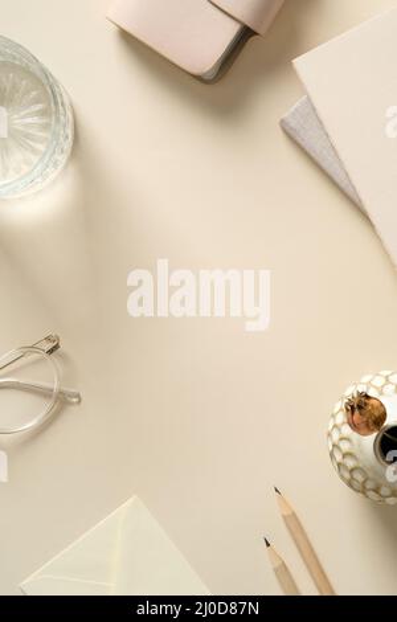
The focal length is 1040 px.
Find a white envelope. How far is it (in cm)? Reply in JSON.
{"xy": [119, 561], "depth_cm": 56.9}
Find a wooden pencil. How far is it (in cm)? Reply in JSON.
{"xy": [305, 547], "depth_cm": 56.0}
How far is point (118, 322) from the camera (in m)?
0.566
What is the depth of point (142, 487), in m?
0.571
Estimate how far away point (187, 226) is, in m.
0.561
